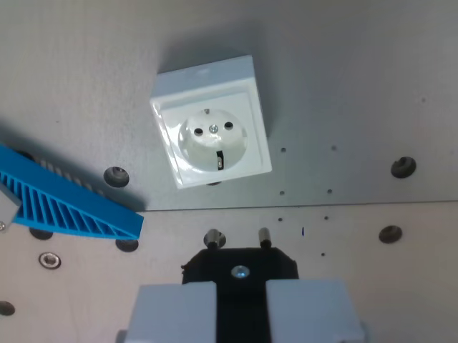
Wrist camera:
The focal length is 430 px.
Q: I'd like to know the width of the white socket.
A: I'd put it at 5.7 cm.
Q: Which of the white socket and the grey metal plate at x=356, y=76 is at the greater distance from the camera?
A: the grey metal plate
